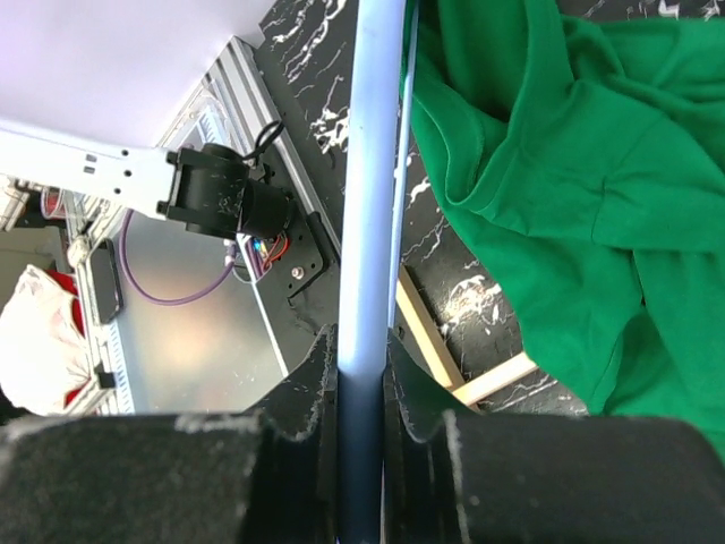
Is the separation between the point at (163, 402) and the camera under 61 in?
Yes.
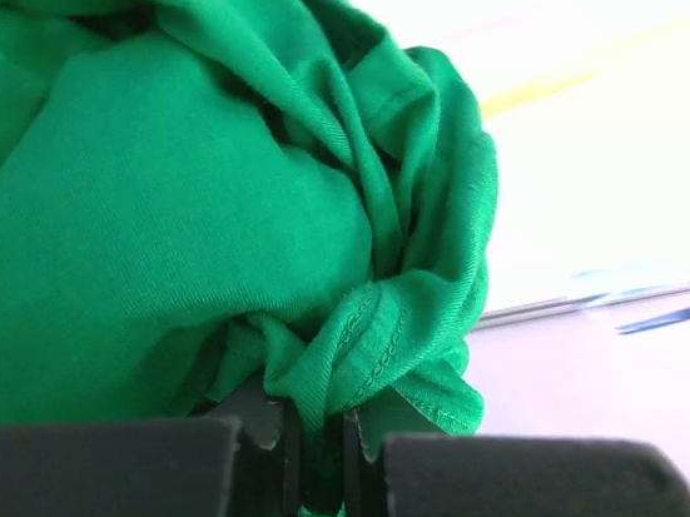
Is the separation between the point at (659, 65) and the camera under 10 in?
No.
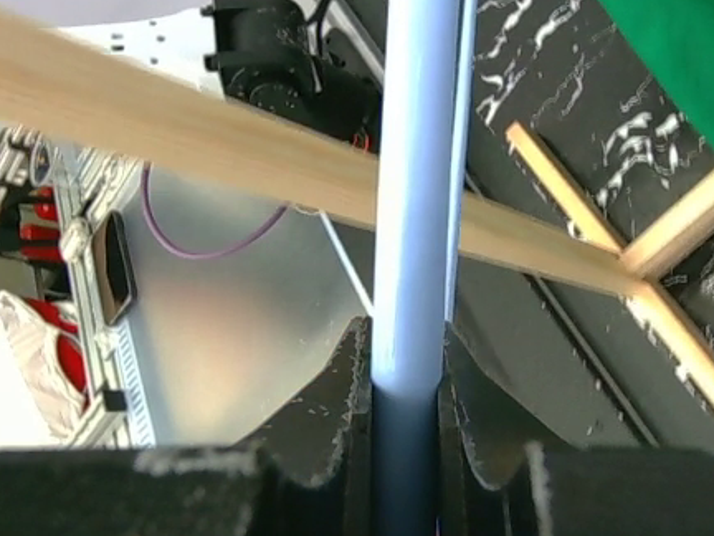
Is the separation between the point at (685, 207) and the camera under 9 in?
No.
